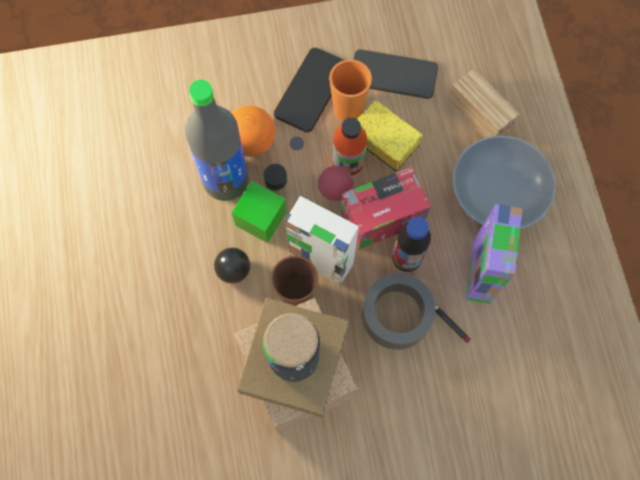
Input: I'd like the distance from the camera to the phone at x=308, y=91. Tell me briefly.
Output: The phone at x=308, y=91 sits about 1.36 meters away.
Input: I'd like the distance from the camera to the cap at x=275, y=177. Tell me briefly.
Output: The cap at x=275, y=177 sits about 1.29 meters away.
Input: I'd like the distance from the camera to the pen at x=452, y=324. Tell me briefly.
Output: The pen at x=452, y=324 sits about 1.23 meters away.
